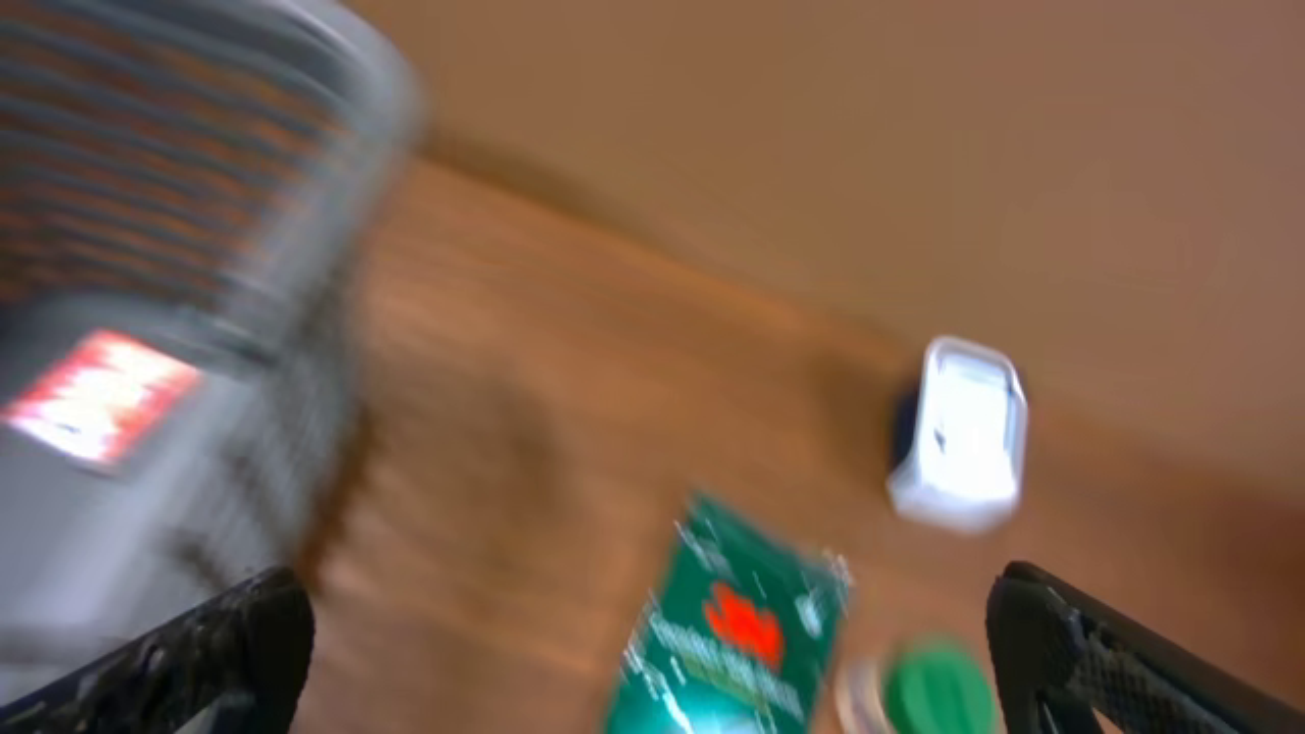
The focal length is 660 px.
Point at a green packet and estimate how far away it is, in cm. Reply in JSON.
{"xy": [731, 641], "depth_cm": 44.9}
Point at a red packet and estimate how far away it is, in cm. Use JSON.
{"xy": [107, 394], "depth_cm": 39.4}
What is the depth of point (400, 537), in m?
0.450
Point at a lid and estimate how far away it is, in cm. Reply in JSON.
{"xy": [934, 686], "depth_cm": 40.3}
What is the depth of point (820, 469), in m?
0.564
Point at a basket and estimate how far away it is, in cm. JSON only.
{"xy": [211, 115], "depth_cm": 30.5}
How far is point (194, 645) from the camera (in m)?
0.071
